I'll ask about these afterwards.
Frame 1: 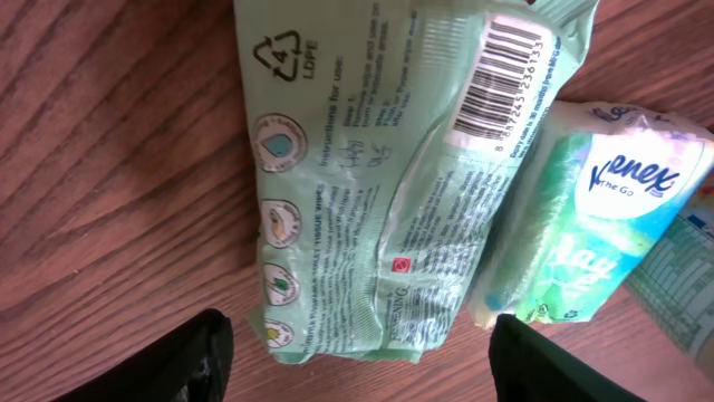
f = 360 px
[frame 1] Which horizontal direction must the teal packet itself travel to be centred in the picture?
left
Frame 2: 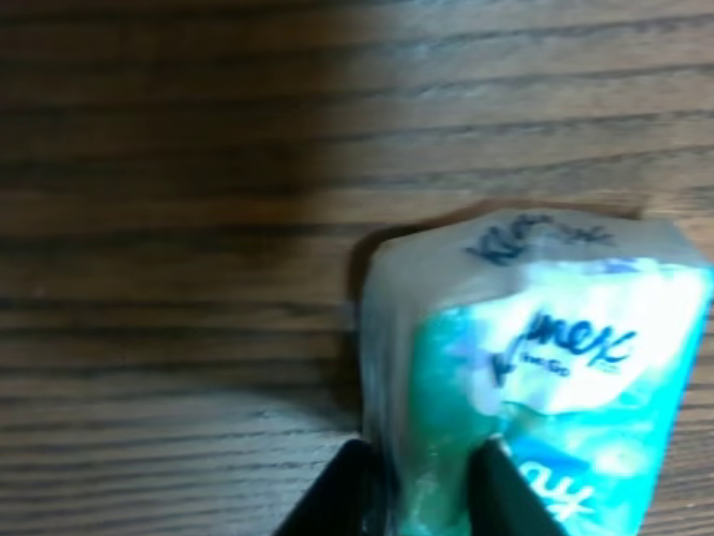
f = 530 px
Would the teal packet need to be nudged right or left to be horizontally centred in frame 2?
left
